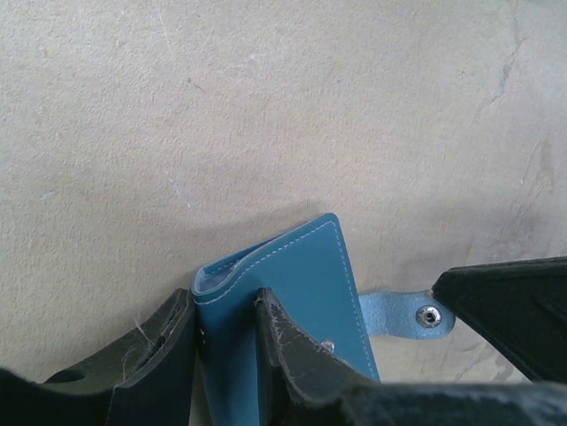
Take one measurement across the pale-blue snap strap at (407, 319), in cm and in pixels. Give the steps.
Physical size ≈ 2.2 cm
Opposite edges: (407, 292), (407, 338)
Size in pixels = 338 - 292 = 46 px
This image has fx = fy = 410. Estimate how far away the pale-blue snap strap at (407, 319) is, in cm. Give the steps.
Depth = focal length · physical size / size in pixels = 410 · 2.2 / 46 = 19.6 cm
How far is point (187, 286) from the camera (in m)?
0.158
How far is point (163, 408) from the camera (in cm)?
8.0
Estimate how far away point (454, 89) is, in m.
0.213
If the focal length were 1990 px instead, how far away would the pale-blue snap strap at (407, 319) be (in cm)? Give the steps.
Depth = focal length · physical size / size in pixels = 1990 · 2.2 / 46 = 95.2 cm
